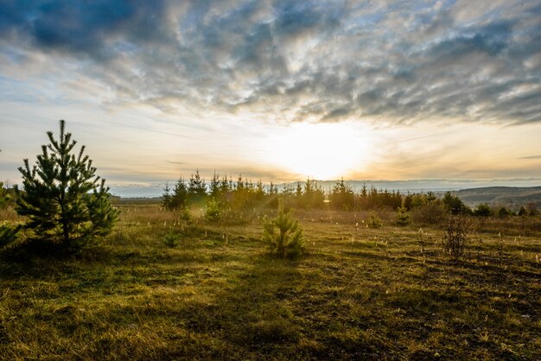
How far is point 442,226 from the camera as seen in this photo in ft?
75.9

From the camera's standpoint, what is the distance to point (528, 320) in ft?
22.0

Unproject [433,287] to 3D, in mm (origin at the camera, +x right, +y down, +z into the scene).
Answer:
(4902, 3212, 8922)

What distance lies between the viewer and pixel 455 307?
752 cm

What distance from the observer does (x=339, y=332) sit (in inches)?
231

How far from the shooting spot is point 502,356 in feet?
17.1

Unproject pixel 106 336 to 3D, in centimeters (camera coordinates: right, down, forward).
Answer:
(-297, 283, 538)

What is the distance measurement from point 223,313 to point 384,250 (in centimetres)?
1025

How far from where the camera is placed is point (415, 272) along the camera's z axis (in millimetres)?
10570

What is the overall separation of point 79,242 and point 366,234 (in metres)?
16.3

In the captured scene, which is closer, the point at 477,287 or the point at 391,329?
the point at 391,329

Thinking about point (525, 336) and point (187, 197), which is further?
point (187, 197)

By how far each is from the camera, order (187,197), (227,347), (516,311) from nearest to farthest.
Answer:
(227,347) → (516,311) → (187,197)

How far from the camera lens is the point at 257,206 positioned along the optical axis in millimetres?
48250

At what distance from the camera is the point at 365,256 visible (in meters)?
13.2

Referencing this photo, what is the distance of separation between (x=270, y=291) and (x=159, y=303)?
9.64ft

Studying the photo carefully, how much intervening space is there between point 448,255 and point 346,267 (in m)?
5.68

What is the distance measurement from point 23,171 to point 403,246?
54.6 ft

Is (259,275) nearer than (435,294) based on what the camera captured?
No

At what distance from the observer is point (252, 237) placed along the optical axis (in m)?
17.2

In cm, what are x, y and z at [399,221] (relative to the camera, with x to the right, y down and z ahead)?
(1143, 363, 2623)

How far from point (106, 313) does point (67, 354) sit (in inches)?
58.8

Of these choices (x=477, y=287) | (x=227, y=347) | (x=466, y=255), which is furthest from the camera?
(x=466, y=255)
